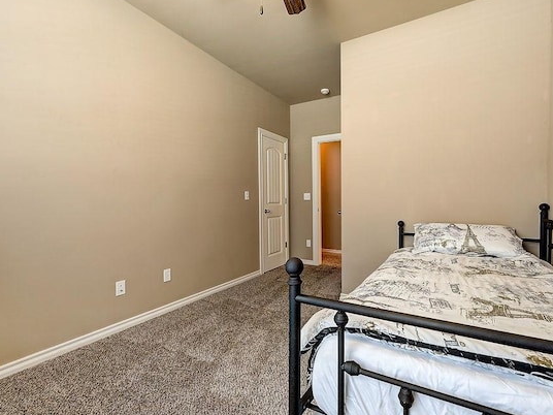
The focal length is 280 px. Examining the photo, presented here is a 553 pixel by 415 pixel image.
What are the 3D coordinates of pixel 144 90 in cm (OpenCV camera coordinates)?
(-115, -103, 253)

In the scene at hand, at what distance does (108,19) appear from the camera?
2.27 meters

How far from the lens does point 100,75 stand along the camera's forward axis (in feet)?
7.31

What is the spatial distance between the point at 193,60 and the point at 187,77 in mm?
223

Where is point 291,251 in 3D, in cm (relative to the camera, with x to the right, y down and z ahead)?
(27, 74, 465)

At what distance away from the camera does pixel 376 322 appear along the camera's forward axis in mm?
871

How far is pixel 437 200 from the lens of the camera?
7.78ft

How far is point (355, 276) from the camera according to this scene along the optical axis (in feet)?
9.17

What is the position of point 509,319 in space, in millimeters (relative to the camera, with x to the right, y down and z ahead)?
(807, 388, 895)

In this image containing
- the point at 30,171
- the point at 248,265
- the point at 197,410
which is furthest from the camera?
the point at 248,265

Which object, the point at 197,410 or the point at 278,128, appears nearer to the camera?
the point at 197,410

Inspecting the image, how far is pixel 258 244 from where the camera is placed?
387cm

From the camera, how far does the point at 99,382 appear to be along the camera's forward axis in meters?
1.66

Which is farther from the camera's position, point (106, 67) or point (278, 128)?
point (278, 128)

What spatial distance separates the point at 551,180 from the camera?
1.91 m

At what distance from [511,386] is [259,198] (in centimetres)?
341

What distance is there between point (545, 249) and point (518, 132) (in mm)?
927

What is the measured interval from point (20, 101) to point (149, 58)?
1.08 metres

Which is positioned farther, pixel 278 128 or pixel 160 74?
pixel 278 128

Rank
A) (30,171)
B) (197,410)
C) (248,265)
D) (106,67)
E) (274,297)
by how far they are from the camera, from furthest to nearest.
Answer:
(248,265) > (274,297) > (106,67) > (30,171) > (197,410)

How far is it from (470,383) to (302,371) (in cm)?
118

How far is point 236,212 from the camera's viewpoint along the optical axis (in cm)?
351

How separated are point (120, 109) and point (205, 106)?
3.09 ft
